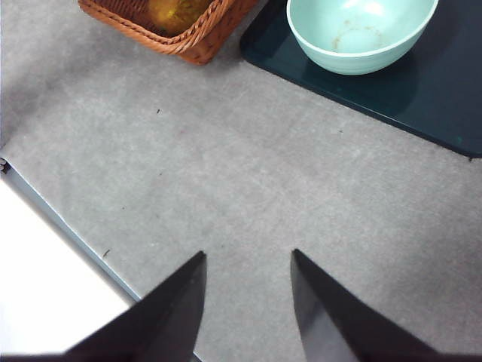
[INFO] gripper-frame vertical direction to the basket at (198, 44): up
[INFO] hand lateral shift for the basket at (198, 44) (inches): left: 1.9
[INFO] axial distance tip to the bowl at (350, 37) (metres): 0.257
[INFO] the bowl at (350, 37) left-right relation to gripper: right
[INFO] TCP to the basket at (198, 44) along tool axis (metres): 0.261
